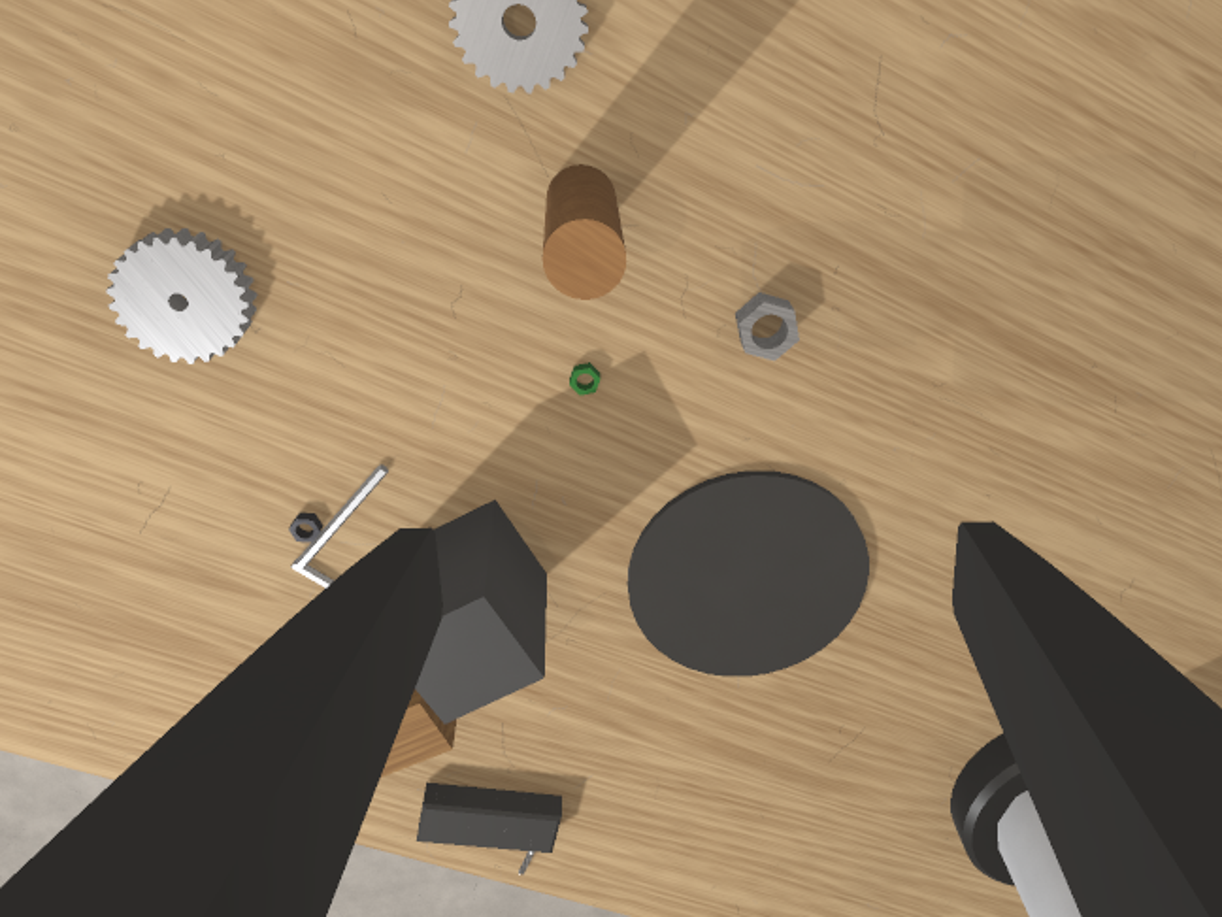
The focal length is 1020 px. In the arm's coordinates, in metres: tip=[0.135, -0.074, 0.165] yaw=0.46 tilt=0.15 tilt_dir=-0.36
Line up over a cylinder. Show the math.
Cylinder: pixel (583, 234)
Spot straight below the gripper: (623, 196)
Gap right in the image ≈ -0.013 m
Gap up in the image ≈ 0.007 m (as if seen from straight overhead; perspective puts the point's pixel below the landing spot)
Image right, in the arm's axes = (cos(yaw), sin(yaw)) = (cos(0.46), sin(0.46)) = (0.896, 0.444)
Image up, in the arm's axes = (-sin(yaw), cos(yaw)) = (-0.444, 0.896)
Move = gap right · image right + gap up · image up = -0.013 · (0.896, 0.444) + 0.007 · (-0.444, 0.896) = (-0.015, 0.001) m
Target = tip + move = (0.135, -0.074) + (-0.015, 0.001) = (0.120, -0.073) m
Distance to move = √((-0.015)² + 0.001²) = 0.015 m
Lined up to begin with (within 0.02 m)? 0.015 < 0.02, so yes
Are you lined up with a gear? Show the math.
Gear: pixel (491, 31)
Spot straight below the gripper: (623, 196)
Gap right in the image ≈ -0.036 m
Gap up in the image ≈ 0.054 m
Image right, in the arm's axes = (cos(yaw), sin(yaw)) = (cos(0.46), sin(0.46)) = (0.896, 0.444)
Image up, in the arm's axes = (-sin(yaw), cos(yaw)) = (-0.444, 0.896)
Move = gap right · image right + gap up · image up = -0.036 · (0.896, 0.444) + 0.054 · (-0.444, 0.896) = (-0.056, 0.032) m
Target = tip + move = (0.135, -0.074) + (-0.056, 0.032) = (0.079, -0.042) m
Distance to move = √((-0.056)² + 0.032²) = 0.064 m
Lined up (within 0.02 m)? 0.064 ≥ 0.02, so no
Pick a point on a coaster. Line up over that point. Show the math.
Coaster: pixel (747, 574)
Spot straight below the gripper: (623, 196)
Gap right in the image ≈ 0.042 m
Gap up in the image ≈ -0.149 m
Image right, in the arm's axes = (cos(yaw), sin(yaw)) = (cos(0.46), sin(0.46)) = (0.896, 0.444)
Image up, in the arm's axes = (-sin(yaw), cos(yaw)) = (-0.444, 0.896)
Move = gap right · image right + gap up · image up = 0.042 · (0.896, 0.444) + (-0.149) · (-0.444, 0.896) = (0.104, -0.115) m
Target = tip + move = (0.135, -0.074) + (0.104, -0.115) = (0.239, -0.189) m
Distance to move = √(0.104² + (-0.115)²) = 0.155 m
Lined up to begin with (within 0.02 m)? 0.155 ≥ 0.02, so no
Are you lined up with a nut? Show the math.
Nut: pixel (587, 387)
Spot straight below the gripper: (623, 196)
Gap right in the image ≈ -0.016 m
Gap up in the image ≈ -0.066 m
Image right, in the arm's axes = (cos(yaw), sin(yaw)) = (cos(0.46), sin(0.46)) = (0.896, 0.444)
Image up, in the arm's axes = (-sin(yaw), cos(yaw)) = (-0.444, 0.896)
Move = gap right · image right + gap up · image up = -0.016 · (0.896, 0.444) + (-0.066) · (-0.444, 0.896) = (0.015, -0.066) m
Target = tip + move = (0.135, -0.074) + (0.015, -0.066) = (0.150, -0.140) m
Distance to move = √(0.015² + (-0.066)²) = 0.068 m
Lined up (within 0.02 m)? 0.068 ≥ 0.02, so no
